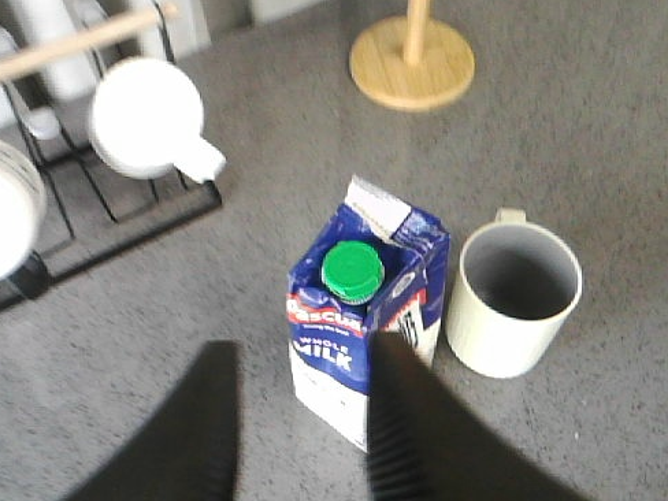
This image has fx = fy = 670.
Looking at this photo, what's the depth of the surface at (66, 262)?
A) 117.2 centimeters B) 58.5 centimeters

B

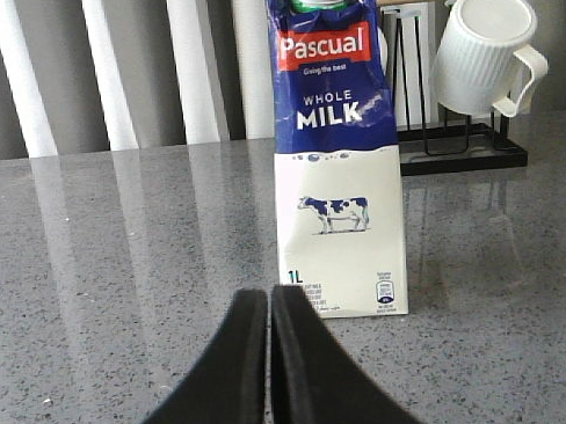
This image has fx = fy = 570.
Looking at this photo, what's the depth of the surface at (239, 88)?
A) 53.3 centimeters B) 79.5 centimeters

B

